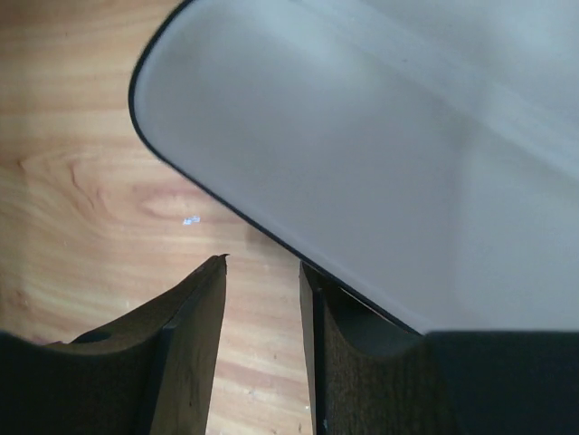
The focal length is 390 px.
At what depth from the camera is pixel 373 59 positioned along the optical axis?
11.7cm

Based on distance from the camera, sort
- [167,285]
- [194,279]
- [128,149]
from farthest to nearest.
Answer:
[167,285] > [128,149] > [194,279]

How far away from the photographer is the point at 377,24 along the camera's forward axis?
11.2cm

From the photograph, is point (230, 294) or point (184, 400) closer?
point (184, 400)

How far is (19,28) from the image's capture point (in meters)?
0.164

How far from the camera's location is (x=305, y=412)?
190 millimetres

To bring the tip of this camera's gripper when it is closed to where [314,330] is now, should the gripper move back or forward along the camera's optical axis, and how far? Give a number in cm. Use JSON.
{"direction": "back", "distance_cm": 4.9}

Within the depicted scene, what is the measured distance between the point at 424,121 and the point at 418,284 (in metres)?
0.056

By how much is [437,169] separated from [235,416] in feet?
0.566

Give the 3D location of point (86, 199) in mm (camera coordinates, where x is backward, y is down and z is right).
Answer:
(-192, -9, -102)

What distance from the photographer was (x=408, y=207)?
131mm

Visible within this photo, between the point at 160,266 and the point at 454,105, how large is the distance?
14.6 centimetres

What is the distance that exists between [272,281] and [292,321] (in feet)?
0.067

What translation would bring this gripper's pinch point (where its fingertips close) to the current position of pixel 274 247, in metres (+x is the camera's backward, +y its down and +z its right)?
(-0.008, -0.007, 0.005)

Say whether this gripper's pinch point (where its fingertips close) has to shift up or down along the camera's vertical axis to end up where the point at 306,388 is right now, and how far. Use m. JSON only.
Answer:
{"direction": "down", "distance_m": 0.061}

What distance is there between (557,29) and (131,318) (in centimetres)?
12.2

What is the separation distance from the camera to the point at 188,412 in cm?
9.1

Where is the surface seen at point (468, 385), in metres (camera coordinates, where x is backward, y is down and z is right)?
(-0.031, 0.013, 0.014)

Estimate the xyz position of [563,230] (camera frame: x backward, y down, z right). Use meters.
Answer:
(-0.119, 0.004, 0.082)

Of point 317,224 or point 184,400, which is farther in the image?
point 317,224

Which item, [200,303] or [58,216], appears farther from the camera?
[58,216]

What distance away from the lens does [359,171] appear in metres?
0.131

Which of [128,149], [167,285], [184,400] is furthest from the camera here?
[167,285]

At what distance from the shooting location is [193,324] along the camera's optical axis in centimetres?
9.3

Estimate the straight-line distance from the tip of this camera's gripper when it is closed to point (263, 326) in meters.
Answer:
0.042

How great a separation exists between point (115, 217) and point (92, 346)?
0.457 feet

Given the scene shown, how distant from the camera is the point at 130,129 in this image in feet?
0.532
